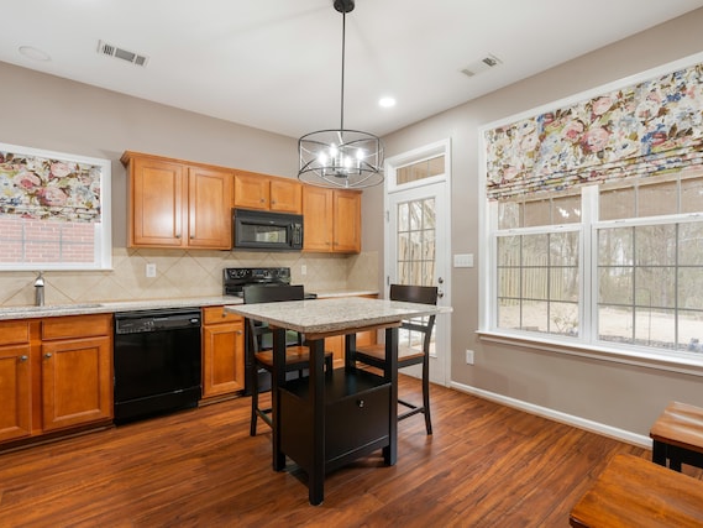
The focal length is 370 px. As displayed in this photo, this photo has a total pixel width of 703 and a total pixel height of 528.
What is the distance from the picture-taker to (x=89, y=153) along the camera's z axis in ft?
10.9

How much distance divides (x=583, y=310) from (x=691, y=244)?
0.78 metres

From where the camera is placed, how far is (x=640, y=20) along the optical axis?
7.54ft

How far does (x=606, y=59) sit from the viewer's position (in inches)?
101

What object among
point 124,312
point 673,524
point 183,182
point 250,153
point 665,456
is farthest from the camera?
point 250,153

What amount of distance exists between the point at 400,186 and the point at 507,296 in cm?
173

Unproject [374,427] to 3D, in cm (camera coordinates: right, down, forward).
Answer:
(14, 95, 214)

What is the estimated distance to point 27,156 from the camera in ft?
10.1

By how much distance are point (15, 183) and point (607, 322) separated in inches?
184

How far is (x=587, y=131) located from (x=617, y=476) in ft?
7.85

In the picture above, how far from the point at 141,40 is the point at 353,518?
10.8 ft

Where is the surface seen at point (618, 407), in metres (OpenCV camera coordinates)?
(1.86, 1.00, 2.48)

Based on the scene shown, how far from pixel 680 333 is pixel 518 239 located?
129cm

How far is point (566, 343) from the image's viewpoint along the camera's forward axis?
2.81 m

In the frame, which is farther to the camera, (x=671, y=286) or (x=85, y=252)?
(x=85, y=252)

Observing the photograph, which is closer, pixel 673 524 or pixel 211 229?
pixel 673 524

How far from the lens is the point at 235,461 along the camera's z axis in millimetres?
2318

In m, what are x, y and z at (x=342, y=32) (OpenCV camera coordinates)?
(-0.05, -1.57, 2.50)

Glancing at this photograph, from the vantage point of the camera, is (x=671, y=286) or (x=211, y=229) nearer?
(x=671, y=286)

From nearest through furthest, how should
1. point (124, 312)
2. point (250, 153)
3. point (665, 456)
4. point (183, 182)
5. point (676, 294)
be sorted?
point (665, 456) → point (676, 294) → point (124, 312) → point (183, 182) → point (250, 153)

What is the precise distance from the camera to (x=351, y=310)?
2117mm

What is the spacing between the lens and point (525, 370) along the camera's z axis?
9.88 ft

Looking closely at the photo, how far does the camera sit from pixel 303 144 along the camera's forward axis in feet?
15.3
